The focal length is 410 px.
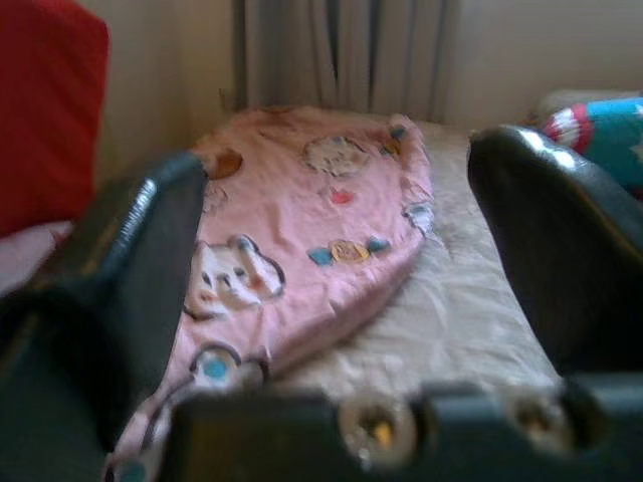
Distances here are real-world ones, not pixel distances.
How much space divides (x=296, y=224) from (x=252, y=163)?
281mm

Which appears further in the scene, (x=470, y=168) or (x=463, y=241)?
(x=463, y=241)

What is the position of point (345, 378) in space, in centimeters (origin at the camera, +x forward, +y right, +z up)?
(51.6, 3.0, -18.0)

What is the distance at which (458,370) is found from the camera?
1.760ft

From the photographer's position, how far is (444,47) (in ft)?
4.052

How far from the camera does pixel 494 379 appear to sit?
52.7cm

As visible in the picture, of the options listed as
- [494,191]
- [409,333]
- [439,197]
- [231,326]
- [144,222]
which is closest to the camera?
[144,222]

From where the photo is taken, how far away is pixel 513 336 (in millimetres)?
591

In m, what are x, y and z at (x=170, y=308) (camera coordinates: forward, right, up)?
(0.075, -0.028, -0.013)

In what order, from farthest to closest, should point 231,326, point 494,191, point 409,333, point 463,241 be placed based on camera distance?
1. point 463,241
2. point 409,333
3. point 231,326
4. point 494,191

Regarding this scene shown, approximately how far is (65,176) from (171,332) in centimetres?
75.4

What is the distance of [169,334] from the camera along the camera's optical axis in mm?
76

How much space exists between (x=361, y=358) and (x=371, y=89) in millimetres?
1066

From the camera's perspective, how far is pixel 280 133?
1.135m

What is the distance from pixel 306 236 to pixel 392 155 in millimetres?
437

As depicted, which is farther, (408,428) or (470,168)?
(470,168)

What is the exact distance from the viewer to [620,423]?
4.5cm

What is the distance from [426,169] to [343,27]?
618 mm

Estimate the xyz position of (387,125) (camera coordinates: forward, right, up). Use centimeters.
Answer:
(114.1, 18.5, 31.5)

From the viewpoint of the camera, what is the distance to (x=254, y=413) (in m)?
0.044

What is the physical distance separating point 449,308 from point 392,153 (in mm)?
552

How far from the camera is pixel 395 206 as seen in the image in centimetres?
84.6
